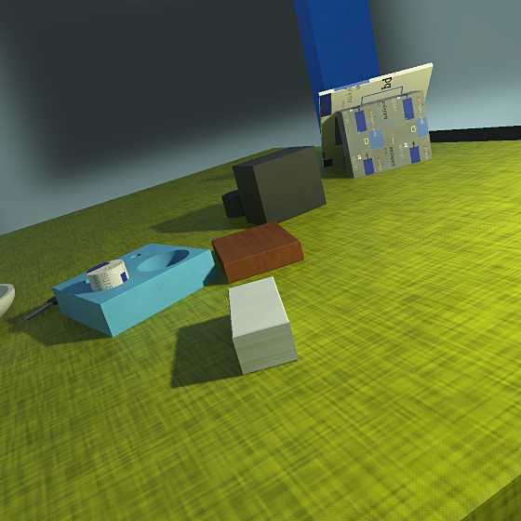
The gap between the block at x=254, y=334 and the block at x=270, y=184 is 0.227 m.
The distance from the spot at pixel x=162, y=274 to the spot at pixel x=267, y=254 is 0.093 m.
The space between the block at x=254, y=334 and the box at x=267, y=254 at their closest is 0.077 m.
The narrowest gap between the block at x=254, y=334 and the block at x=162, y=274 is 0.086 m.
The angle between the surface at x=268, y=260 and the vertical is 0 degrees.
